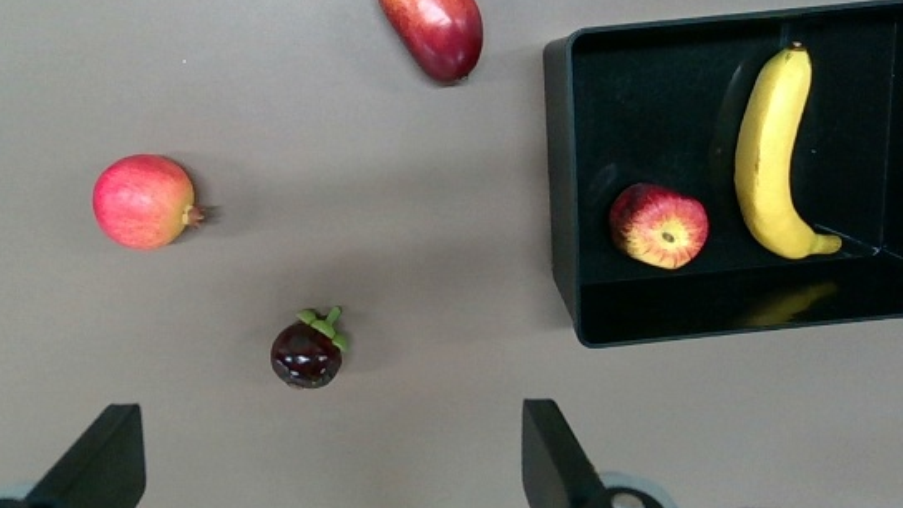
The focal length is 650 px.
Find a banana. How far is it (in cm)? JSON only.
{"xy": [776, 103], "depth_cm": 51.4}
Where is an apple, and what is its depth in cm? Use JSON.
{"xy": [658, 224], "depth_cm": 50.3}
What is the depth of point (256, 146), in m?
0.55
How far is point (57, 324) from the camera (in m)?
0.59
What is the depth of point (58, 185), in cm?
55.9
